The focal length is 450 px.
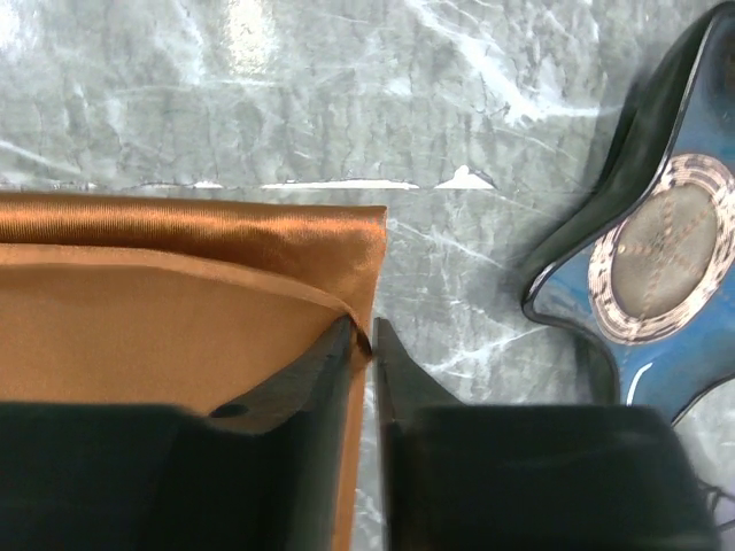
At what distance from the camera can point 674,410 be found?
0.802 feet

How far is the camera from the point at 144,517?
0.101 ft

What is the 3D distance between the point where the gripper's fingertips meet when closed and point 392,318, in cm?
6.0

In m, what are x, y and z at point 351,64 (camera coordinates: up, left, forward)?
(0.077, 0.009, 0.166)

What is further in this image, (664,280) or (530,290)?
(664,280)

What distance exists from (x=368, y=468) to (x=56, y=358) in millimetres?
150

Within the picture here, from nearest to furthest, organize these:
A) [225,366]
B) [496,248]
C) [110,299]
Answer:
[110,299] < [225,366] < [496,248]

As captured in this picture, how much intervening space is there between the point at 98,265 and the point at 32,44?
6.9 centimetres

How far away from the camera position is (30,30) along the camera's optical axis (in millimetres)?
132

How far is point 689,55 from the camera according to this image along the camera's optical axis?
0.563 ft

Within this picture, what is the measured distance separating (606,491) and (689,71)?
0.651 ft

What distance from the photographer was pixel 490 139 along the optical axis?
19.4 cm

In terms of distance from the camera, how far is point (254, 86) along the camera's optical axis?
0.157 meters

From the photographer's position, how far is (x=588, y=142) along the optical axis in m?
0.212

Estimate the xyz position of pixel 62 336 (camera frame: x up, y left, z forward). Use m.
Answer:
(-0.022, 0.108, 0.154)

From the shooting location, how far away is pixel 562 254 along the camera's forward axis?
0.581 feet

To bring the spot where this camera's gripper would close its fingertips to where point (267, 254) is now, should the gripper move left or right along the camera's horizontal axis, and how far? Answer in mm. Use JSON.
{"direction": "left", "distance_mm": 35}

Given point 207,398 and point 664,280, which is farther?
point 664,280

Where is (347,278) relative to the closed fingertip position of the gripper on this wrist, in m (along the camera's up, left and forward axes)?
(0.016, 0.006, 0.032)

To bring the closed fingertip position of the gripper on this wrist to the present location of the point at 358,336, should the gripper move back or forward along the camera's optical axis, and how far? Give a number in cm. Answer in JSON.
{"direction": "forward", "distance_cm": 4.4}

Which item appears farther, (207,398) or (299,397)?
(207,398)

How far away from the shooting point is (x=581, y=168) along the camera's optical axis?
21.5 centimetres

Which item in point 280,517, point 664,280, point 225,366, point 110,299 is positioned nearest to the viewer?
point 280,517

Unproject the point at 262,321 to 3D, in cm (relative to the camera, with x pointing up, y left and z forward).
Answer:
(-1.9, 4.4, 17.5)

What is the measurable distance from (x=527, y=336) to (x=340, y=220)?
127 millimetres

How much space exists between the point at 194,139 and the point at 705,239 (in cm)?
26.3

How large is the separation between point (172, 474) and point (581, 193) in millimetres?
226
